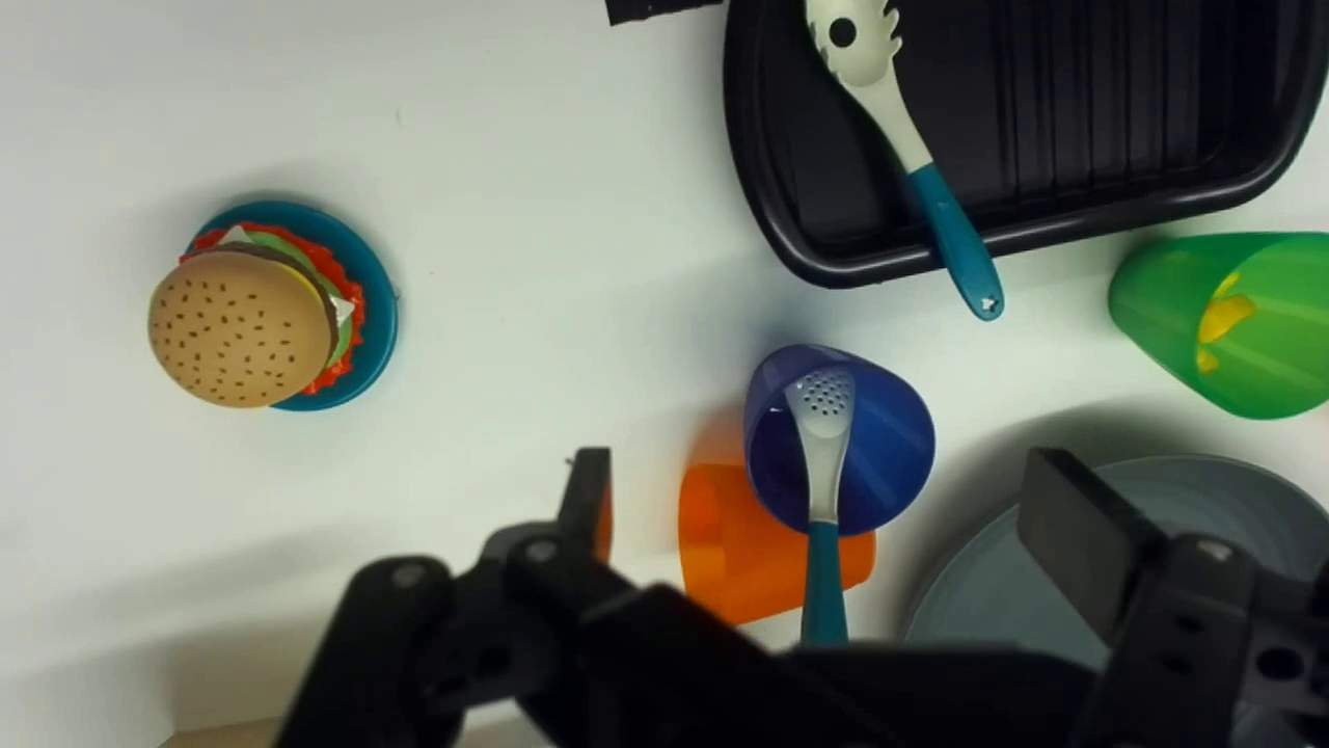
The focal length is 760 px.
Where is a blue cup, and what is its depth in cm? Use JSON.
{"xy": [893, 437], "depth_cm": 34.0}
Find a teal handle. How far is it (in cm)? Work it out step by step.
Position in the image: (961, 247)
Edges: (918, 169), (997, 315)
Size in pixels = √((997 − 918)² + (315 − 169)²) = 166 px
Real size ≈ 7.2 cm
Distance = focal length × real size ÷ size in pixels = 760 × 7.2 ÷ 166 = 33.0 cm
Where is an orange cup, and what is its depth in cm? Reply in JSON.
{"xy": [744, 554], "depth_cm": 33.3}
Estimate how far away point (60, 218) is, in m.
0.341
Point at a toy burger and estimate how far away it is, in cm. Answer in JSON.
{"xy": [274, 302], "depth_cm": 29.7}
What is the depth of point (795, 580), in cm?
34.2
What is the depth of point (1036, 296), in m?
0.376
